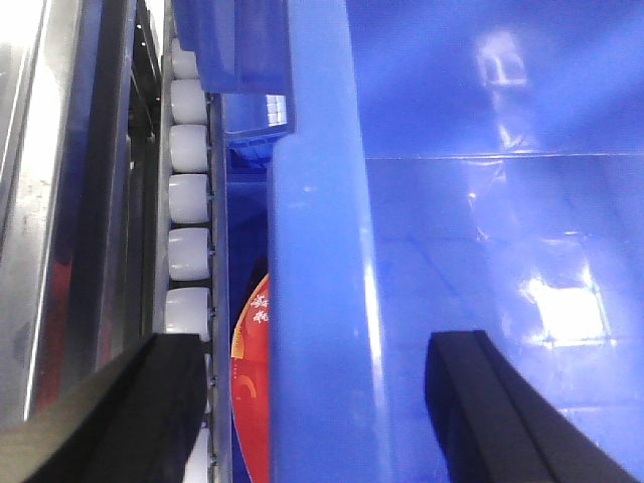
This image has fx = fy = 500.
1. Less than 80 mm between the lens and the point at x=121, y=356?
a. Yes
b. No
b. No
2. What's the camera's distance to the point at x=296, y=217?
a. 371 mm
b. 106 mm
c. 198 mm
b. 106 mm
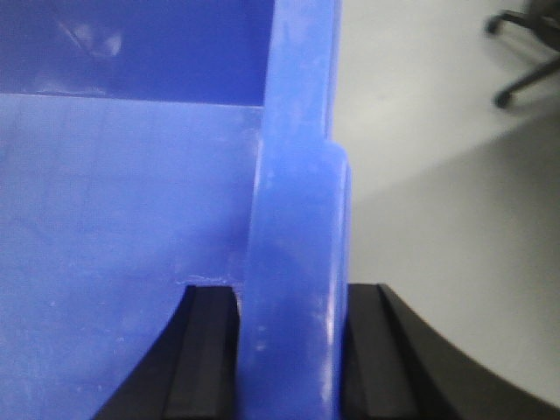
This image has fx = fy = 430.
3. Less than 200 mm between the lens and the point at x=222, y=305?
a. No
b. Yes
b. Yes
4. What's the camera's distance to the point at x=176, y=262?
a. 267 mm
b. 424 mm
a. 267 mm
